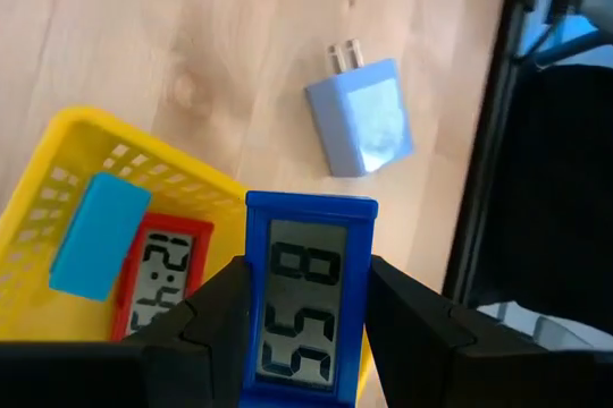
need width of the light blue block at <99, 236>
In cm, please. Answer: 1.8 cm.
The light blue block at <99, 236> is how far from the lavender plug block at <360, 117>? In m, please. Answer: 0.148 m.
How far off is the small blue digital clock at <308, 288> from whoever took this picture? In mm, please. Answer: 93 mm.
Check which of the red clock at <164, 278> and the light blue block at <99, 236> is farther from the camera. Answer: The red clock.
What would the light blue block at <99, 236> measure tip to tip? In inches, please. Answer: 1.4 in.
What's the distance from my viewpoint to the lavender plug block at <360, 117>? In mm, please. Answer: 201 mm.
